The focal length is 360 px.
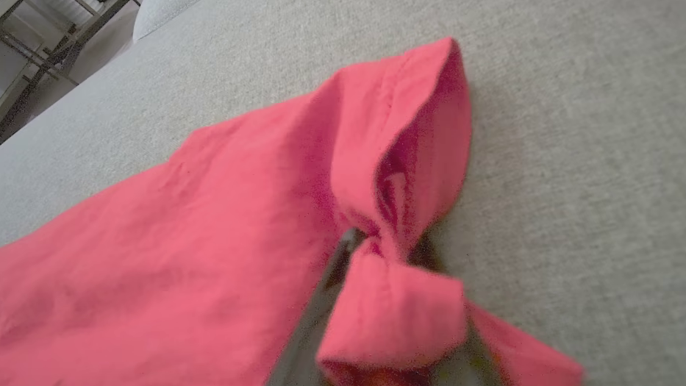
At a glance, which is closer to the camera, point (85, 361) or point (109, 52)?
point (85, 361)

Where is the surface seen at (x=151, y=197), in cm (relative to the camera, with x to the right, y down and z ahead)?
(-7.2, 0.2, 14.6)

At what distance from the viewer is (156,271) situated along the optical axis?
126 mm

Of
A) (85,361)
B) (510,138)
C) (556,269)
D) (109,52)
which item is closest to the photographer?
(556,269)

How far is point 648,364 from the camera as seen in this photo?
0.214 feet

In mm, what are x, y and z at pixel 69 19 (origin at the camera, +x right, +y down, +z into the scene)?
(-1967, -1252, 2819)

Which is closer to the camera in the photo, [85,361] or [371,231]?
[371,231]

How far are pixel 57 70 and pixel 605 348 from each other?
294.7cm

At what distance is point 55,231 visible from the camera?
6.97 inches

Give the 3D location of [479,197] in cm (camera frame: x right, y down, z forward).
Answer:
(3.8, 0.1, 9.8)

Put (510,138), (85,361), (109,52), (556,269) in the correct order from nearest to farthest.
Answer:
1. (556,269)
2. (510,138)
3. (85,361)
4. (109,52)

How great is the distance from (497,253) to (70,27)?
3629 mm

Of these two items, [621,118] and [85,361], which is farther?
[85,361]

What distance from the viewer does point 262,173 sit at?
116 millimetres

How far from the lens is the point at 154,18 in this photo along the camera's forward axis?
0.563 meters

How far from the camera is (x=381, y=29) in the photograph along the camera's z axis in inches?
6.08

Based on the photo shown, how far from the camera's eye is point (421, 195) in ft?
0.307

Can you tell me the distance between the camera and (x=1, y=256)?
0.194 metres

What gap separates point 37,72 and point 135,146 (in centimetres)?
286.8

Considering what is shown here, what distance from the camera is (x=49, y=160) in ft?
0.925

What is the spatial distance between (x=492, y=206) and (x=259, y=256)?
0.216 ft

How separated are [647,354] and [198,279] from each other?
0.386 feet

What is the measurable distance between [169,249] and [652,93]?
152mm
